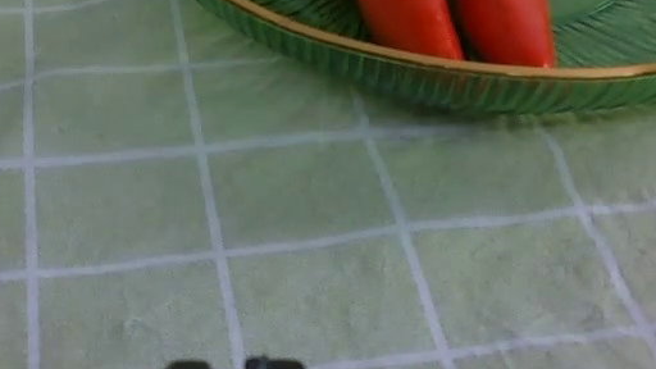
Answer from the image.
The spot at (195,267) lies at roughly 283mm from the camera.
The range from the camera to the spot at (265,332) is 269mm.
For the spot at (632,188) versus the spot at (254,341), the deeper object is the spot at (632,188).
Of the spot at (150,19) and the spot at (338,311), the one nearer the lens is the spot at (338,311).
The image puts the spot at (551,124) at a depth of 327mm.
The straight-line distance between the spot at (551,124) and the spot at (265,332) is 108mm.
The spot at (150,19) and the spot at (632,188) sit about 151mm from each other.
